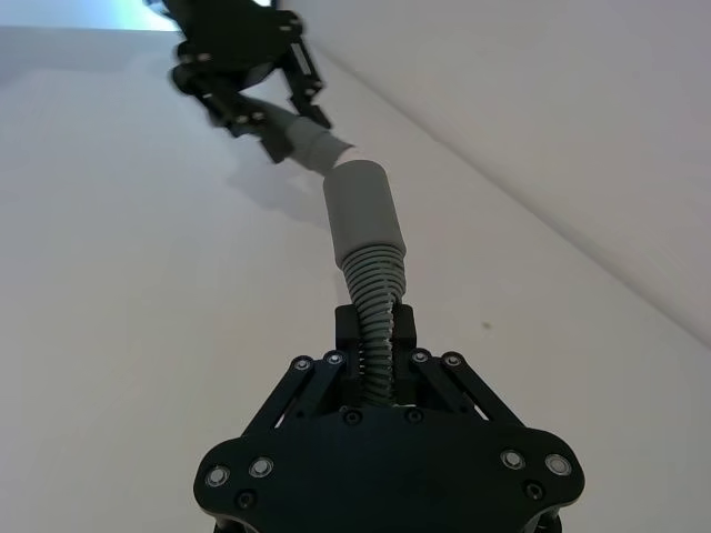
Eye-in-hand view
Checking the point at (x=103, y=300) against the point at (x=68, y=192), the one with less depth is the point at (x=103, y=300).
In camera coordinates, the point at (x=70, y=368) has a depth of 25.8 cm.
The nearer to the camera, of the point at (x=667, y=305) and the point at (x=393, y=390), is the point at (x=393, y=390).
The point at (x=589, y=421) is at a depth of 27.3 cm.
